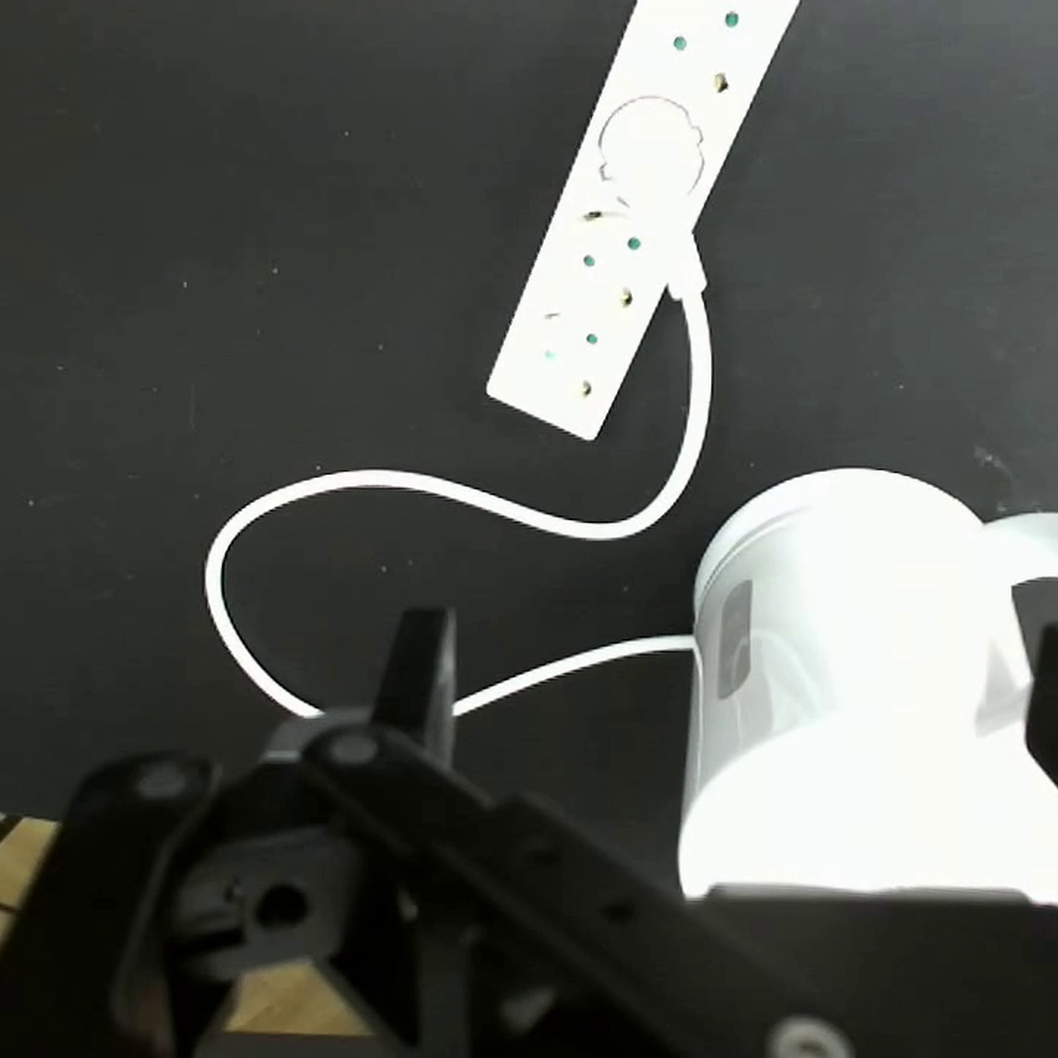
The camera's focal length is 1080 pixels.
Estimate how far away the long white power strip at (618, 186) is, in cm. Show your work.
True size ≈ 4.9 cm
Edge pixels: (573, 165), (694, 222)
Size in pixels = √((694 - 573)² + (222 - 165)²) = 134 px
Depth = focal length · true size / size in pixels = 1080 · 4.9 / 134 = 39.5 cm
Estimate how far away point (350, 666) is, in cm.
57.4
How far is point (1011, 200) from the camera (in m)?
0.406
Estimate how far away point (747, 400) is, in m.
0.462
